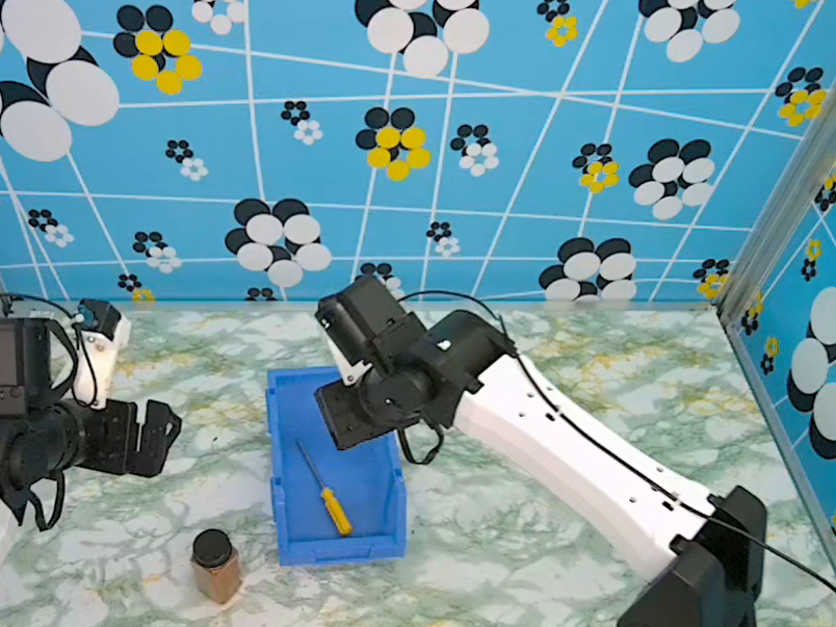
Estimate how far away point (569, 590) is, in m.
0.93
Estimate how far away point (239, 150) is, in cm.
105.8
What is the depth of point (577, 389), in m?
1.12
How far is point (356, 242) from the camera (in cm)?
118.9
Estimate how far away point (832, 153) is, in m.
1.00
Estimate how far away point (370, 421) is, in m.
0.73
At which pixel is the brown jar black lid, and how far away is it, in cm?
(216, 562), 85.0 cm
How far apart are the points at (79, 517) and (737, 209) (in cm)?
102.5
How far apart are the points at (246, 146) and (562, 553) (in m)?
0.68
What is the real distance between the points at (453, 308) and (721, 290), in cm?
43.1
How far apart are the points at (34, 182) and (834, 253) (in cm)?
109.6
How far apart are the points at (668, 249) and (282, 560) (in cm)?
76.5
